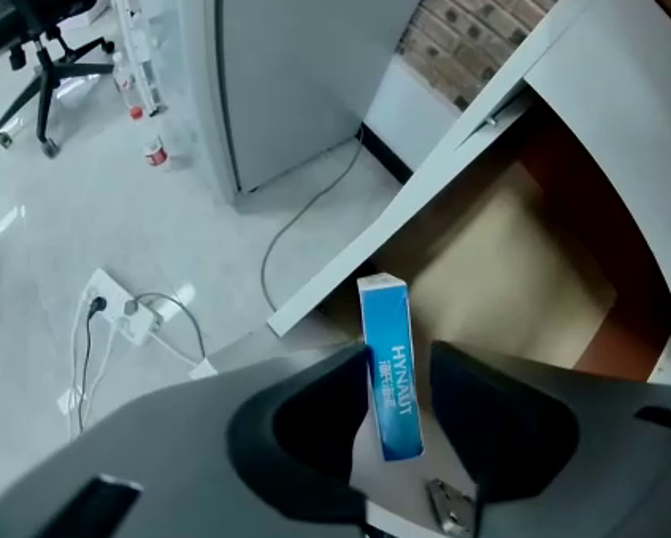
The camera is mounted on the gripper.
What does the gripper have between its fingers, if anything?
It has a slim blue and white box with HYNAUT printed on it.
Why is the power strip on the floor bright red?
The power strip on the floor is actually white, not red.
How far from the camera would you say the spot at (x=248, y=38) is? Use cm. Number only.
31.0
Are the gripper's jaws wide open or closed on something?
The jaws are closed around an object, with a gap between them only as wide as what they hold.
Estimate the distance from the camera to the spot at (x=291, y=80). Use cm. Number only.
45.7
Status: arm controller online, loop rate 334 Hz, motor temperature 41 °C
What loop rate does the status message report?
The reported loop rate is 334 Hz.
